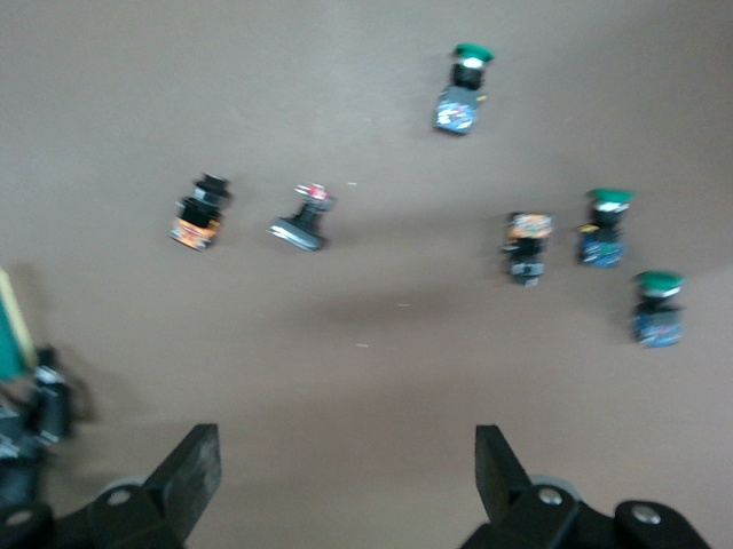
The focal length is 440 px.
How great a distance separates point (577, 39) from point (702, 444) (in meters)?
0.493

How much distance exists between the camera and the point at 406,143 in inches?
17.90

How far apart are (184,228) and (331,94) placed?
0.202 metres

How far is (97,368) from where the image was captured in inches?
20.67

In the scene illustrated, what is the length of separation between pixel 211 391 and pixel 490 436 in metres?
0.463

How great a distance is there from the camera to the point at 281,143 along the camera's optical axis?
1.498 feet

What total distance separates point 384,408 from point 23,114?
19.79 inches

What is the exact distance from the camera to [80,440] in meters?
0.551

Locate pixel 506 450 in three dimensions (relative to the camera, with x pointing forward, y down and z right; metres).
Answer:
(0.129, 0.051, 0.040)

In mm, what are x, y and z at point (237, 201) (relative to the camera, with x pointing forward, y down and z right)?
(472, -79, -140)

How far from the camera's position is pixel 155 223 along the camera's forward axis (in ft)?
1.573

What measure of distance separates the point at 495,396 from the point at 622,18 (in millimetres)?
415

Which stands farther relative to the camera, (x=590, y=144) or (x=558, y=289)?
(x=558, y=289)

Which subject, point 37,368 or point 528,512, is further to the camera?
point 37,368

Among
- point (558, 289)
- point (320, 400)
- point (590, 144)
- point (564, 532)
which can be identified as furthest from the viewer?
point (320, 400)

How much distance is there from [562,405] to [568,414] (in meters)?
0.015

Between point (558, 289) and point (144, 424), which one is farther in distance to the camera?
point (144, 424)

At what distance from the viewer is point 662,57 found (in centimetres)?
43.0

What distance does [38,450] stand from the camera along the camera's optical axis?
50.7 centimetres

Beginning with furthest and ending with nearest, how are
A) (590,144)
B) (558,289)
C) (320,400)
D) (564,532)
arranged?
(320,400)
(558,289)
(590,144)
(564,532)

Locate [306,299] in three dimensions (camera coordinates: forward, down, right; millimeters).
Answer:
(498, 26, -71)

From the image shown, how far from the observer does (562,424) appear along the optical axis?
532mm

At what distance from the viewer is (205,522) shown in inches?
22.70
